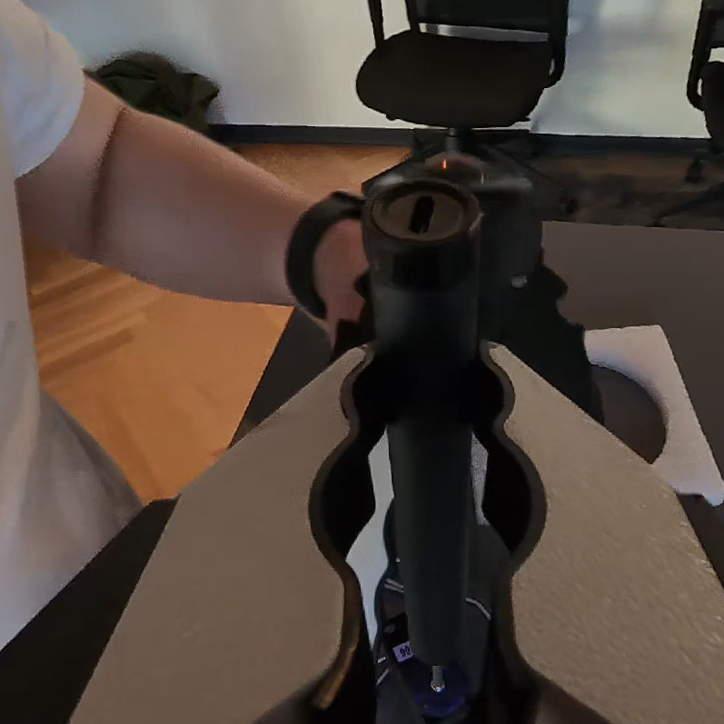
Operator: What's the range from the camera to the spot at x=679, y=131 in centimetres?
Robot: 245
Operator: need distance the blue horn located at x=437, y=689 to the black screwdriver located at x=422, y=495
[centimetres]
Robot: 15
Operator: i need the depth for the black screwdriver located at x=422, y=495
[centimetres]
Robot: 14
